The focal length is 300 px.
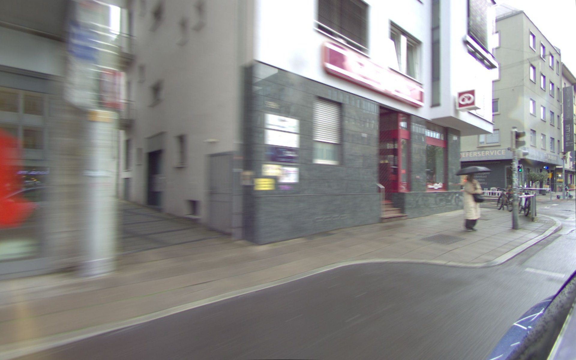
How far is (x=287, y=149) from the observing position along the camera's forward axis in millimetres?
7187

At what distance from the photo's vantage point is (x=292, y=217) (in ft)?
23.2

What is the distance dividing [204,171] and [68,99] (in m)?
49.4

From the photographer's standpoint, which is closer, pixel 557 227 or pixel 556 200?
pixel 557 227

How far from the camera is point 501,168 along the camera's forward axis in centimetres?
2928

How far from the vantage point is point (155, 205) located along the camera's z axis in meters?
13.0

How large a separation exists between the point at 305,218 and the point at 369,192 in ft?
9.52

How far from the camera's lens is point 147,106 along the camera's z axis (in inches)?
513

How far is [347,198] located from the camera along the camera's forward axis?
8.51 meters

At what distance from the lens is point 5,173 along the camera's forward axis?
13.4 feet

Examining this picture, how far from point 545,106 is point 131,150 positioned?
40.0m

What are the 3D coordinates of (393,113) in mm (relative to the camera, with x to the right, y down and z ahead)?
(4293, -2399, 11703)

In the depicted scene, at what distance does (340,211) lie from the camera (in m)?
8.34

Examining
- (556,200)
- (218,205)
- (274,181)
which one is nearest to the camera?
(274,181)

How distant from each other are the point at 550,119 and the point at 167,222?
40249 mm

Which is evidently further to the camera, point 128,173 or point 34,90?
point 128,173

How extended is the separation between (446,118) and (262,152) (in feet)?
32.3

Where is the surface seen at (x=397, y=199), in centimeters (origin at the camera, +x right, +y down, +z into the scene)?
(422, 81, 1114)

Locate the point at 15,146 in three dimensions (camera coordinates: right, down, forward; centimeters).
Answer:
(-380, -41, 421)

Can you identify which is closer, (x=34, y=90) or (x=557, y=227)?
(x=34, y=90)

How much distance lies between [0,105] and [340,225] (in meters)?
8.77

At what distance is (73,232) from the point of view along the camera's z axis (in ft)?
14.9

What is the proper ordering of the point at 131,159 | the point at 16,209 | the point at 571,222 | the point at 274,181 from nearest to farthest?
the point at 16,209 → the point at 274,181 → the point at 571,222 → the point at 131,159
